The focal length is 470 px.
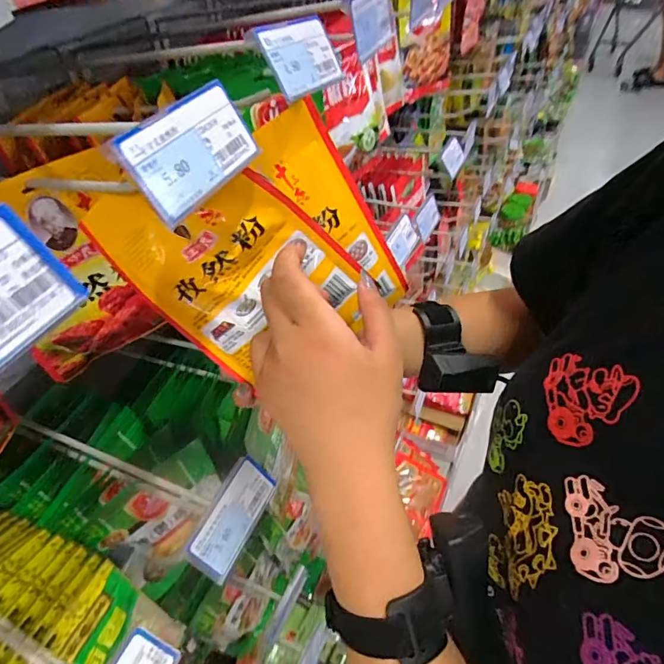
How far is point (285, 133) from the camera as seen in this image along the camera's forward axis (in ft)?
0.961

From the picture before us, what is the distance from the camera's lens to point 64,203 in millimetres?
317

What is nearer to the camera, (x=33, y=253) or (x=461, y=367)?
(x=33, y=253)

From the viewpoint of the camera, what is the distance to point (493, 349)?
1.427 ft

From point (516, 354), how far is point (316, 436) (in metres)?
0.253

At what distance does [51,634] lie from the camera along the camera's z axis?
34.7 centimetres

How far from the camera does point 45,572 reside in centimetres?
38.4

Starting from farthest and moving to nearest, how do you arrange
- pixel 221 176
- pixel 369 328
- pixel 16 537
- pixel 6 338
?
pixel 16 537, pixel 369 328, pixel 221 176, pixel 6 338

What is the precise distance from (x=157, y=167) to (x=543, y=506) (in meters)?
0.250

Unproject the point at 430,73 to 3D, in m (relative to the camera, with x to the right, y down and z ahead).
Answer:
(0.174, -0.454, 0.829)

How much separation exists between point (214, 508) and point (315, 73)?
30.8 centimetres

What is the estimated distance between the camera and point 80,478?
43.8cm

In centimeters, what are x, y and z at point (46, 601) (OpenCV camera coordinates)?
(-22.2, 20.9, 36.6)

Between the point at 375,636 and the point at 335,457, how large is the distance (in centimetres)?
9.5

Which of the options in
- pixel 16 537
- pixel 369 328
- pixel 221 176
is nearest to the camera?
pixel 221 176

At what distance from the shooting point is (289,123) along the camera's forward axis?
0.290m

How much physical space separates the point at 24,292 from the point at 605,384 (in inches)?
9.81

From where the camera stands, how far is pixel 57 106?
16.03 inches

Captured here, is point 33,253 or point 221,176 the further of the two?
point 221,176

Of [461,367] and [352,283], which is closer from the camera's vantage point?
[352,283]

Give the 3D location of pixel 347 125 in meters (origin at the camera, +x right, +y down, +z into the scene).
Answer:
(0.019, -0.253, 0.577)

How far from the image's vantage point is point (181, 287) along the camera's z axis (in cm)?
29.4

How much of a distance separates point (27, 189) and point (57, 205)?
0.021m
